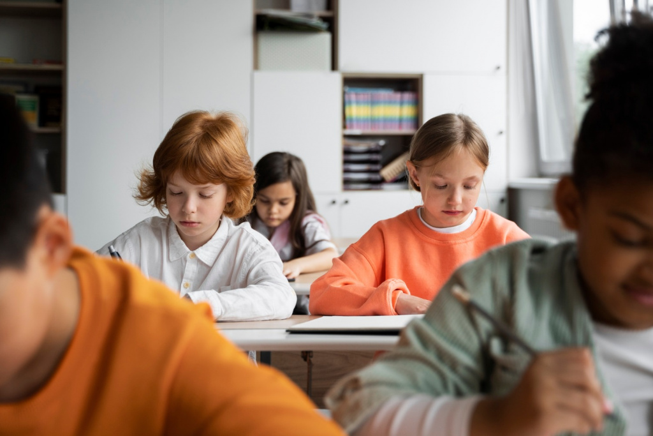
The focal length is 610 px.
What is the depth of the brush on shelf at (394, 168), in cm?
465.6
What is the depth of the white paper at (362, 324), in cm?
126.2
